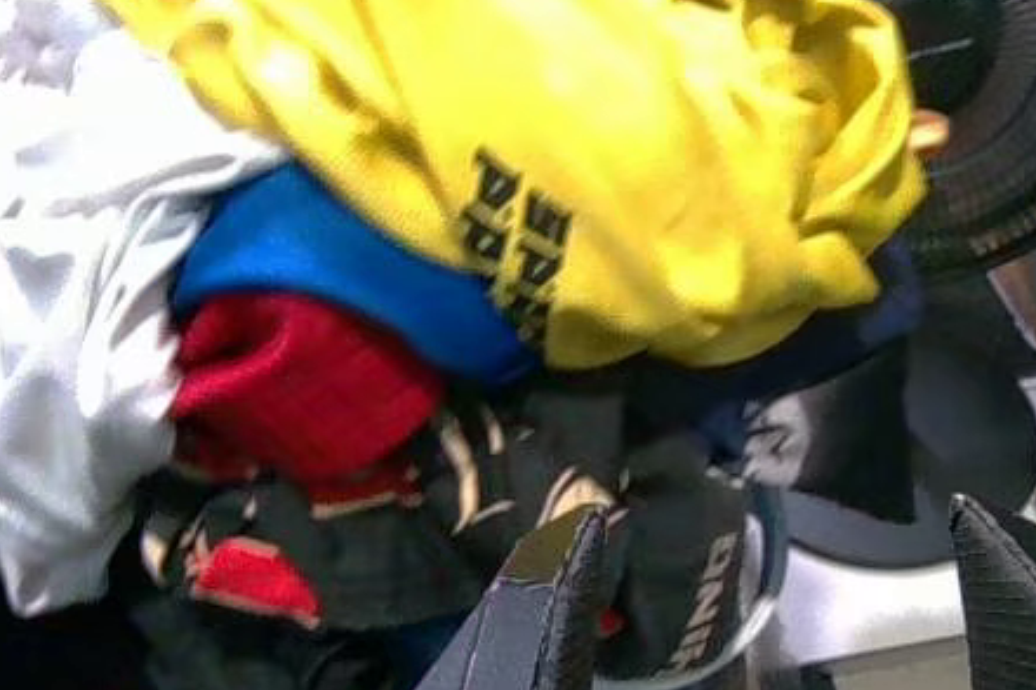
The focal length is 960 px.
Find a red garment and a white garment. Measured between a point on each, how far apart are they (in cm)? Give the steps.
Red garment: pixel (304, 392), depth ≈ 27.3 cm
White garment: pixel (60, 158), depth ≈ 29.4 cm
Difference across the image ≈ 11.1 cm
Depth difference = 29.4 - 27.3 = 2.1 cm
Distance = sqrt(difference across the image^2 + depth difference^2) = sqrt(11.1^2 + 2.1^2) = 11.3 cm
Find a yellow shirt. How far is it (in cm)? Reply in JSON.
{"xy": [592, 81], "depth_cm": 28.1}
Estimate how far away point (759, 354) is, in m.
0.354
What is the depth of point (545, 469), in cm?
30.3
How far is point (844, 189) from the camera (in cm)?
33.4
